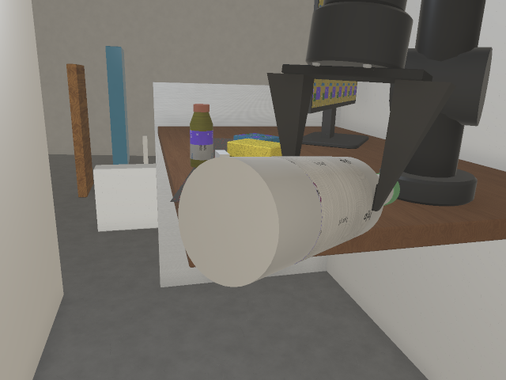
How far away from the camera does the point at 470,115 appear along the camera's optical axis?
1.741ft

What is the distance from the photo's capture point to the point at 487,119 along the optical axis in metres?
0.852

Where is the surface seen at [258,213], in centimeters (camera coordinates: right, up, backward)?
(0.3, -1.0, -17.0)

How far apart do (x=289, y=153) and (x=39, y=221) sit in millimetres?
1091

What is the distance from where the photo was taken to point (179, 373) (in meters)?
1.065

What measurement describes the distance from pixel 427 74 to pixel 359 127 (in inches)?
46.17

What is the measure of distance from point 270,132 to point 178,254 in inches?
22.77

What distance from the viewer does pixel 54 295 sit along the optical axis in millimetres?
1287

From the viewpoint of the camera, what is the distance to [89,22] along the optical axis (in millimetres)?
3567

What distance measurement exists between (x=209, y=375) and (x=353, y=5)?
1.043 meters

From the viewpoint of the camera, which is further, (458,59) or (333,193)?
(458,59)

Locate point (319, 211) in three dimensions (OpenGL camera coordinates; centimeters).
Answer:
(3.2, -1.1, -19.5)

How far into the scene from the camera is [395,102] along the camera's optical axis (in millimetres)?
239

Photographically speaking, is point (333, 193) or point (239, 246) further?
point (333, 193)

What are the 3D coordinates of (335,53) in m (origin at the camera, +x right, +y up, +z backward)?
(0.049, 0.080, -0.233)

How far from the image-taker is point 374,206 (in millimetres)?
255

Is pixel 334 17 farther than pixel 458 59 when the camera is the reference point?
No

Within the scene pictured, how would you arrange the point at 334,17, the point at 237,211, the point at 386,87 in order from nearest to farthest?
the point at 237,211 → the point at 334,17 → the point at 386,87

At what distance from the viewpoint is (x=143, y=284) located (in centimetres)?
151.1

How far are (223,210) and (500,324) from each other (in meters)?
0.895

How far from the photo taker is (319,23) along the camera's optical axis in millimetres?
242

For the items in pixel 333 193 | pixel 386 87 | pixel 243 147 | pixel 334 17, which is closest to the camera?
pixel 333 193

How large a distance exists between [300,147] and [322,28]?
0.276ft
